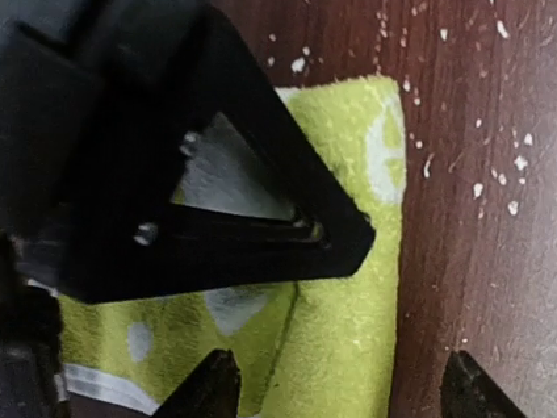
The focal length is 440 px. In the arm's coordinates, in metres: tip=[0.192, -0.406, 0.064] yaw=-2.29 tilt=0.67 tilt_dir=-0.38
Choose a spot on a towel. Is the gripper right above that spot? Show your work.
Towel: pixel (311, 343)
Going straight down, the gripper lands at: (361, 348)
Gap right in the picture ≈ -0.015 m
Gap up in the picture ≈ 0.002 m
Picture right, in the arm's axes = (cos(yaw), sin(yaw)) = (cos(-2.29), sin(-2.29)) = (-0.659, -0.752)
Picture up, in the arm's axes = (-sin(yaw), cos(yaw)) = (0.752, -0.659)
Move = gap right · picture right + gap up · picture up = -0.015 · (-0.659, -0.752) + 0.002 · (0.752, -0.659) = (0.011, 0.010) m
Goal = tip + move = (0.192, -0.406) + (0.011, 0.010) = (0.203, -0.396) m
Length of the move = √(0.011² + 0.010²) = 0.015 m
Lined up (within 0.02 m)? 0.015 < 0.02, so yes
